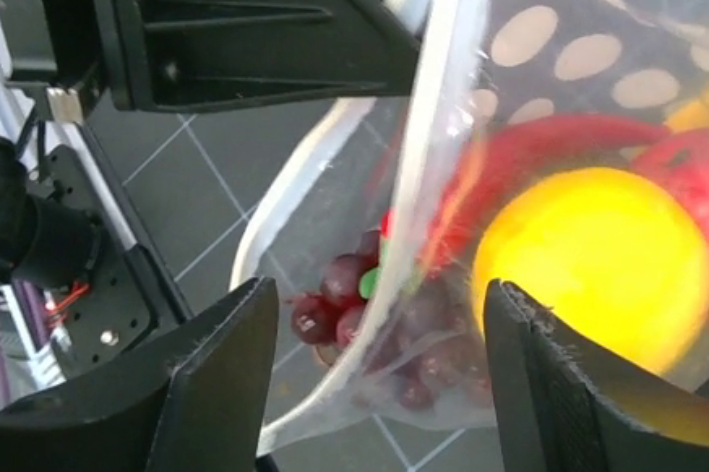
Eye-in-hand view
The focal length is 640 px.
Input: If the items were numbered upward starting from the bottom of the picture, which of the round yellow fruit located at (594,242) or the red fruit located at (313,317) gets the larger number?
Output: The round yellow fruit
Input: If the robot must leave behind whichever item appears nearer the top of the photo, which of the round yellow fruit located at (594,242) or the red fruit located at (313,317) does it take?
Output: The red fruit
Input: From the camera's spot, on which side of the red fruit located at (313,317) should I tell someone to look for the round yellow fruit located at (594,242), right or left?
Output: Right
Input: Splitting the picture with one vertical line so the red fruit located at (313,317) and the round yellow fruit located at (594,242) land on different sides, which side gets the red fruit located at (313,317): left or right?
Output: Left
